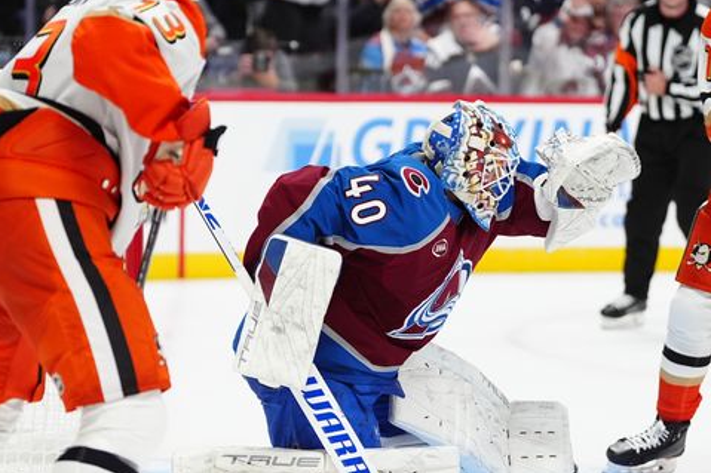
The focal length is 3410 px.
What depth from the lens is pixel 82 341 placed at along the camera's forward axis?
4918 millimetres

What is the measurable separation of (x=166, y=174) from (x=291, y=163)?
32.0 feet

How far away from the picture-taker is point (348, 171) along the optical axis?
6566 millimetres

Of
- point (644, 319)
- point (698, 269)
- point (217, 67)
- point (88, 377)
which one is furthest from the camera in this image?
point (217, 67)

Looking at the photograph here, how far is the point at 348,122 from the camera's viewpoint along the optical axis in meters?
14.9

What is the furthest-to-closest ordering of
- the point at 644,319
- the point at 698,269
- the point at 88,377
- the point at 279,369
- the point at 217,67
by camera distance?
the point at 217,67 → the point at 644,319 → the point at 698,269 → the point at 279,369 → the point at 88,377

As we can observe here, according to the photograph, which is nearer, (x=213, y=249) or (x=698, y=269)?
(x=698, y=269)

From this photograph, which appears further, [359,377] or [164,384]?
[359,377]

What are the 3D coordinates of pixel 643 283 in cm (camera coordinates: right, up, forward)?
(109, -18, 1285)

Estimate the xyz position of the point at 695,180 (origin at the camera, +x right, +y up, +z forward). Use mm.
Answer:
(1272, 211, 12738)

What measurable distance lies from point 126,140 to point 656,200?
7.92m

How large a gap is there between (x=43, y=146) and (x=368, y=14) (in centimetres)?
1107

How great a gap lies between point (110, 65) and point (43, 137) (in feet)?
0.74

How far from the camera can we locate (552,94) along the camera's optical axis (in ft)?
52.7

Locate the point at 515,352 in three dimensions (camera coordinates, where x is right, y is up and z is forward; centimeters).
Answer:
(54, -39, 1153)

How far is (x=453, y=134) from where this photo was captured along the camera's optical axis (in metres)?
6.57

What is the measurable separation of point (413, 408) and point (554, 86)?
932 cm

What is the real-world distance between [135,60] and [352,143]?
9.98 metres

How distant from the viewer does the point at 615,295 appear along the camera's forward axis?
561 inches

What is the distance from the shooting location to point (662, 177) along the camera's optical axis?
13.0 metres

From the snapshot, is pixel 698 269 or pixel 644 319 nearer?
pixel 698 269

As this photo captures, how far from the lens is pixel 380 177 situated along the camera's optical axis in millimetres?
6518

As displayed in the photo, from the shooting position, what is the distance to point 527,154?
602 inches
